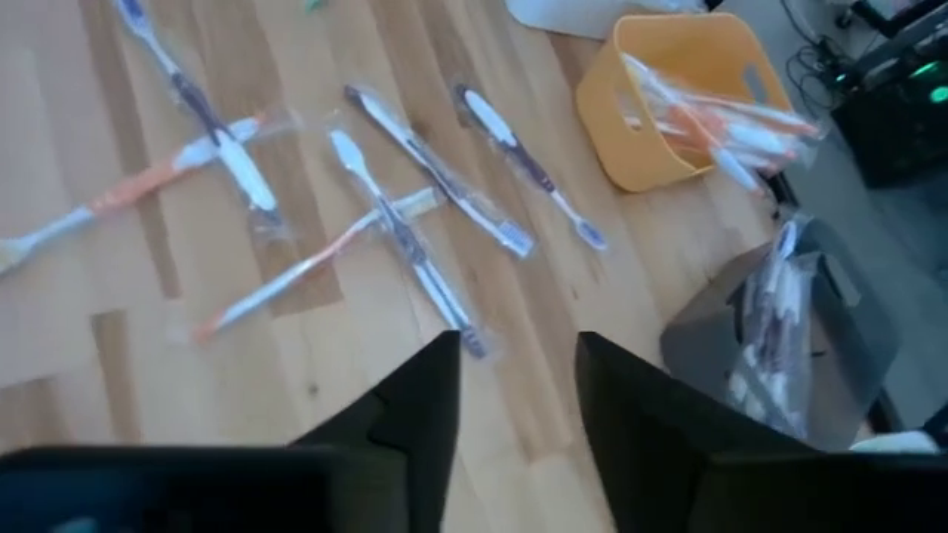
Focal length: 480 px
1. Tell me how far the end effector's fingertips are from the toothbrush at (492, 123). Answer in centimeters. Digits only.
32.2
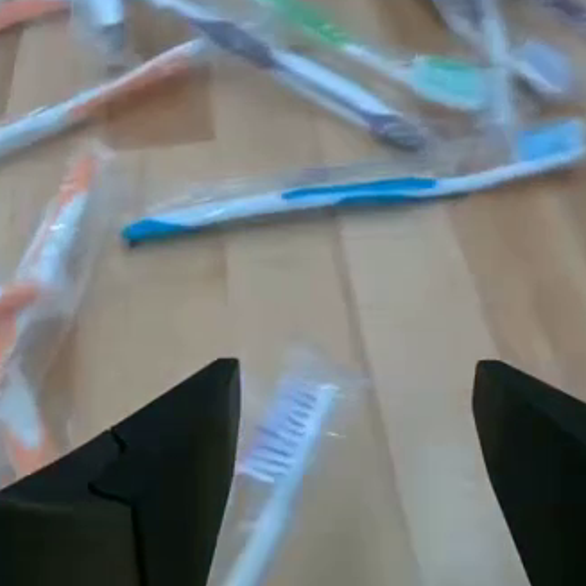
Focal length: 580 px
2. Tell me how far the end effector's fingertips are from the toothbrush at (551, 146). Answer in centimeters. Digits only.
16.6
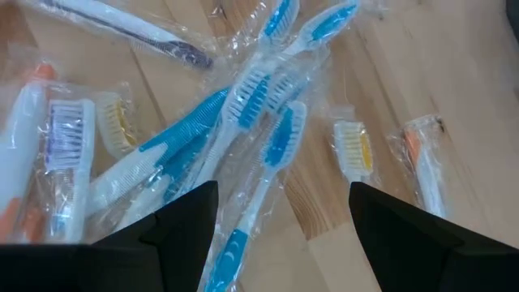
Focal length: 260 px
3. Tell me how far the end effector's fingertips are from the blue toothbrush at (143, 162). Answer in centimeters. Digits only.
6.9
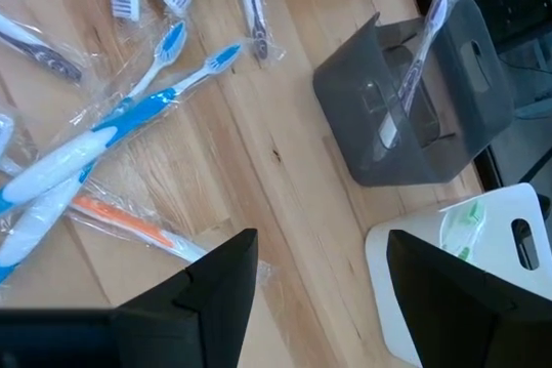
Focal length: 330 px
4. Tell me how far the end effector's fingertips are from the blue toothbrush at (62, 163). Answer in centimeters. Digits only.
14.2
